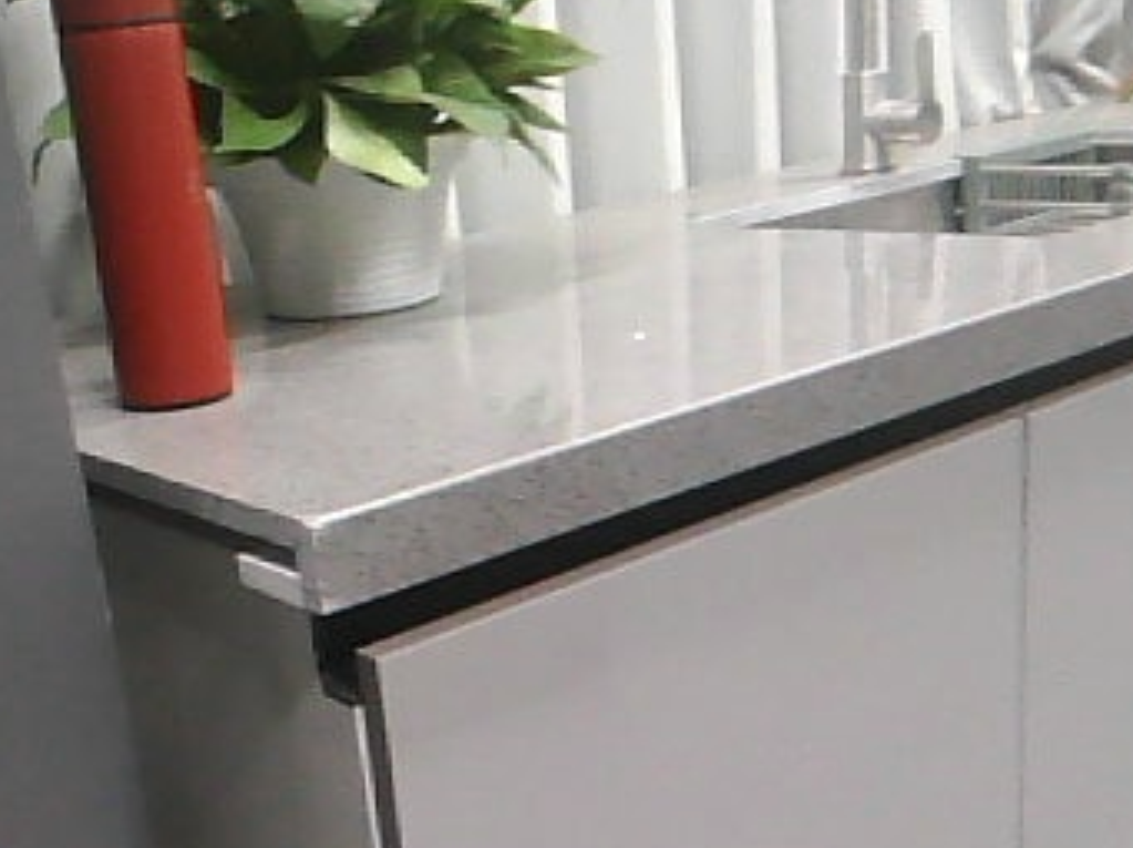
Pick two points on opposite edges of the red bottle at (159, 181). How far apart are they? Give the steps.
Actual span: about 6.4 cm
Edges: (88, 194), (203, 174)
Span in pixels = sqrt((203 - 88)^2 + (194 - 174)^2) = 117 px
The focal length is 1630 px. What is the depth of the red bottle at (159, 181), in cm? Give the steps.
Depth = focal length * actual span / span in pixels = 1630 * 6.4 / 117 = 89.2 cm
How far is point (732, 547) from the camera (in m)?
0.826
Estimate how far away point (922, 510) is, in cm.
92.0
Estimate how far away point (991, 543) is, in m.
0.972
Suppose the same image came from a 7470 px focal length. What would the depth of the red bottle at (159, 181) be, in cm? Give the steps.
Depth = focal length * actual span / span in pixels = 7470 * 6.4 / 117 = 408.6 cm
